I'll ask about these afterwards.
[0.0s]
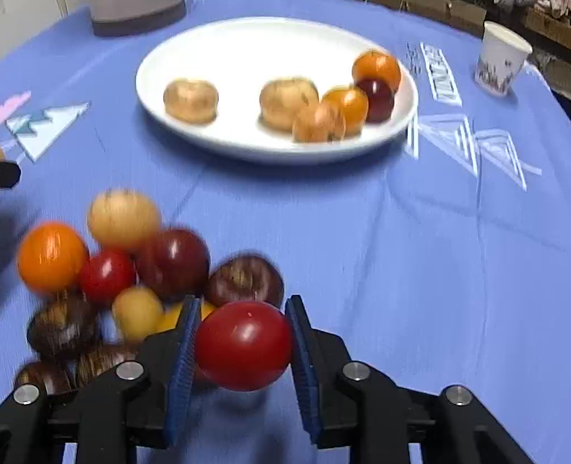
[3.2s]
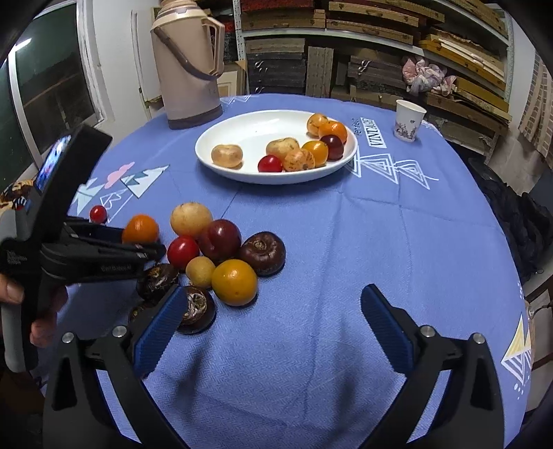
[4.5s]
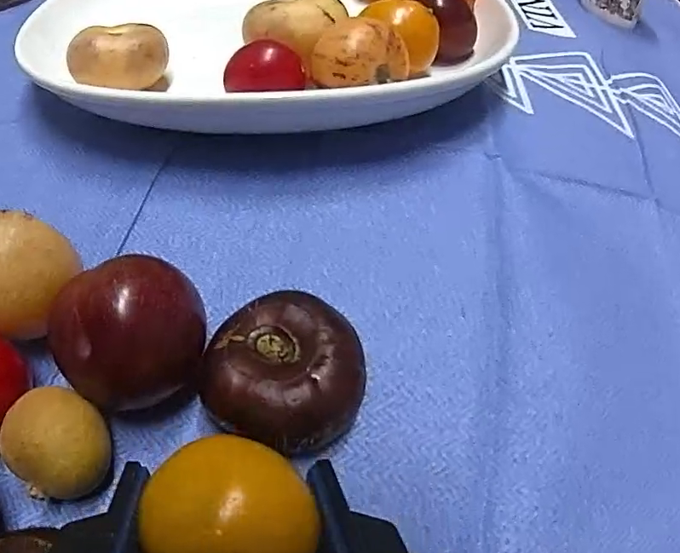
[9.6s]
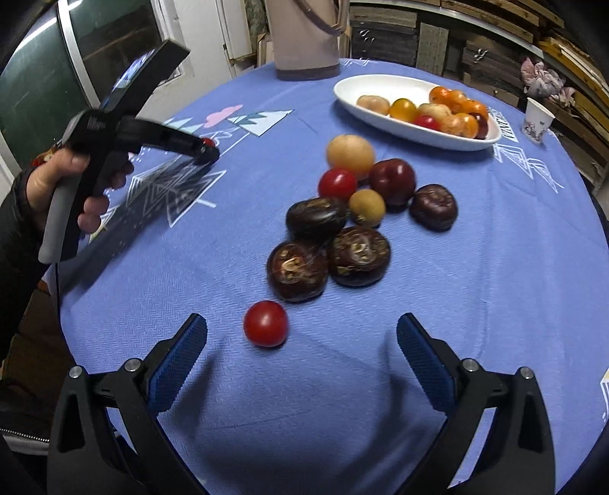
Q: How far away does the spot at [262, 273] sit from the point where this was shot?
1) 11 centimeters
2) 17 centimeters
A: 2
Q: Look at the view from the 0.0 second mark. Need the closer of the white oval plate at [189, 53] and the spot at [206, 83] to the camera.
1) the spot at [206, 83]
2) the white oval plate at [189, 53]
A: 1
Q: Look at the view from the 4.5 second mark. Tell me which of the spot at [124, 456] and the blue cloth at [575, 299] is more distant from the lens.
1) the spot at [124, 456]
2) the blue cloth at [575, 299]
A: 2
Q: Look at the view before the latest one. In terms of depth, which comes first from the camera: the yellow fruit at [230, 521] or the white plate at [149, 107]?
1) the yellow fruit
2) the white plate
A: 1
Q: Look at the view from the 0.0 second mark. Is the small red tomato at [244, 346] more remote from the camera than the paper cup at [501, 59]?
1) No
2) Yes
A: 1
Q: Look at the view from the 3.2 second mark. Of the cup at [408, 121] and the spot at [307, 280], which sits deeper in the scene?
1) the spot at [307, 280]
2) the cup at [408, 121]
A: 2
